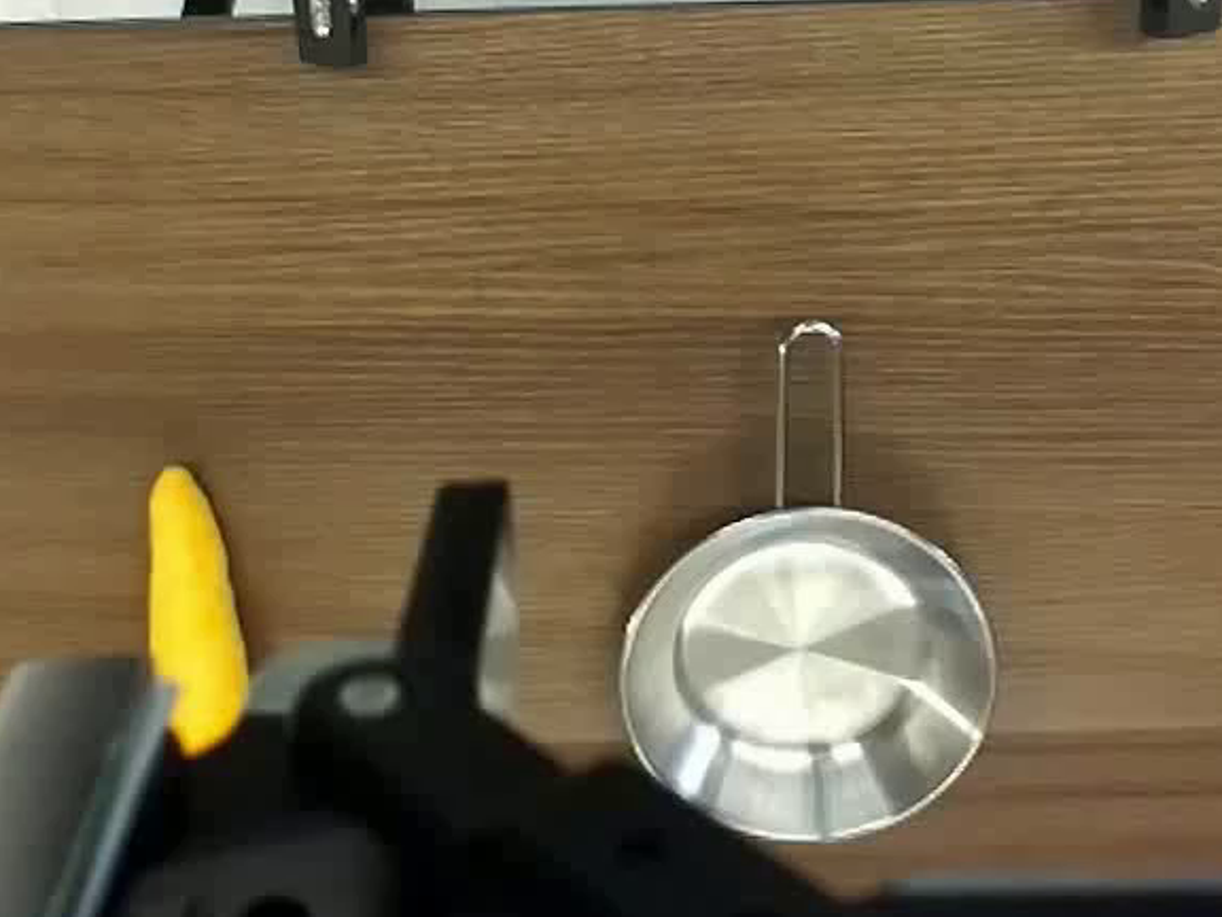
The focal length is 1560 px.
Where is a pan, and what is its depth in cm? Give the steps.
Position in the image: (805, 671)
Edges: (709, 537), (996, 692)
Apparent span = √((996 - 709)² + (692 - 537)²) = 326 px
Real span ≈ 11.9 cm
Distance = focal length × real span / apparent span = 1560 × 11.9 / 326 = 56.9 cm
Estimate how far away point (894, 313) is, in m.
0.543
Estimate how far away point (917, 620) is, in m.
0.565
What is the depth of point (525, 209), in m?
0.532
